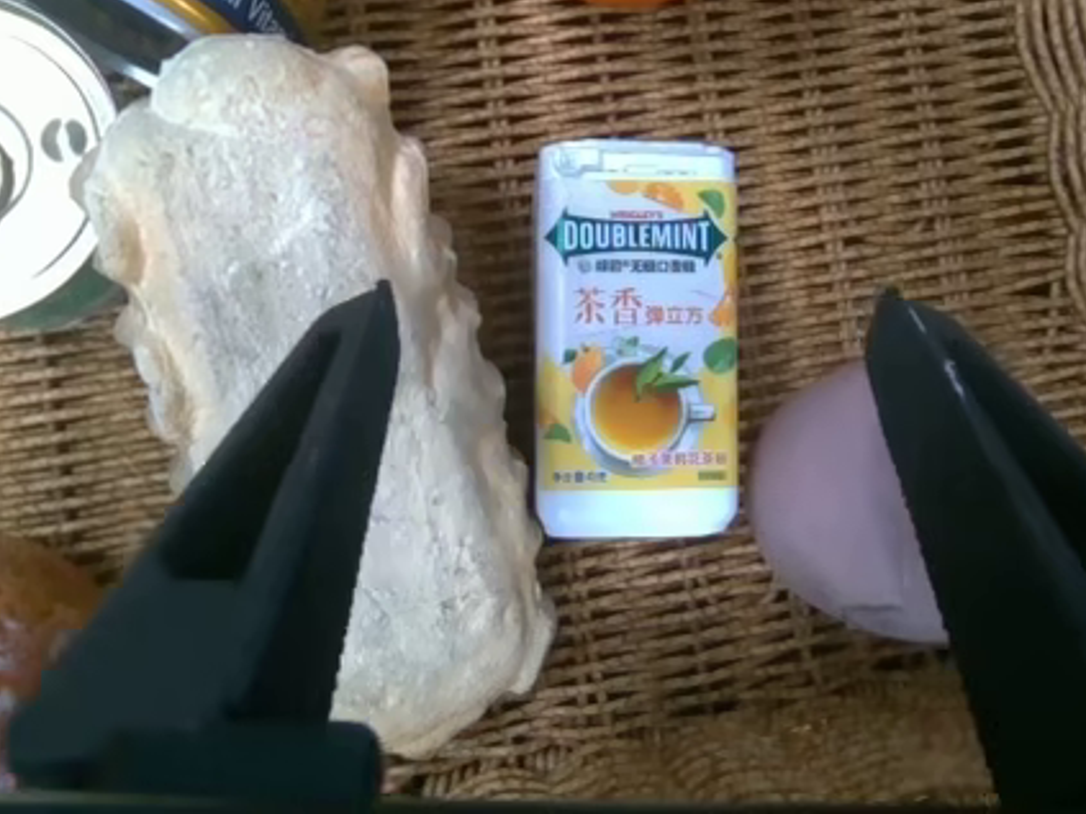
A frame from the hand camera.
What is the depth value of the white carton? approx. 16.4 cm
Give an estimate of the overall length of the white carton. approx. 7.9 cm
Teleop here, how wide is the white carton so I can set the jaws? approx. 4.0 cm
